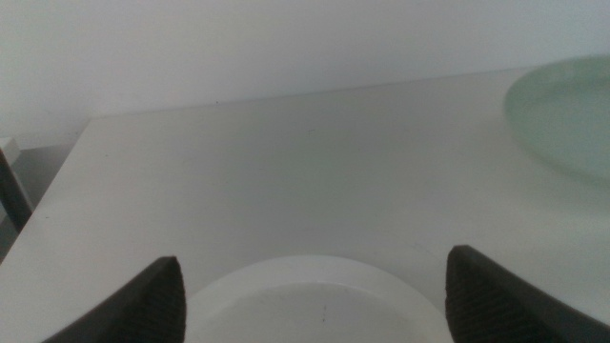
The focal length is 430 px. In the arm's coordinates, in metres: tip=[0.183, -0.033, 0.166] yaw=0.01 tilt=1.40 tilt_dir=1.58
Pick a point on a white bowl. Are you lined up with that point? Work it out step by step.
White bowl: at (315, 305)
Where the gripper would land if it went straight down: below the image
Error right in the image ≈ 0.001 m
Error up in the image ≈ 0.127 m
Image right, in the arm's axes = (cos(yaw), sin(yaw)) = (cos(0.01), sin(0.01)) = (1.000, 0.010)
Image up, in the arm's axes = (-sin(yaw), cos(yaw)) = (-0.010, 1.000)
Move = error right × image right + error up × image up = 0.001 × (1.000, 0.010) + 0.127 × (-0.010, 1.000) = (0.000, 0.127) m
New position = tip + move = (0.183, -0.033) + (0.000, 0.127) = (0.183, 0.094) m
Length of the move = √(0.000² + 0.127²) = 0.127 m
Lined up (within 0.02 m)? 0.127 ≥ 0.02, so no
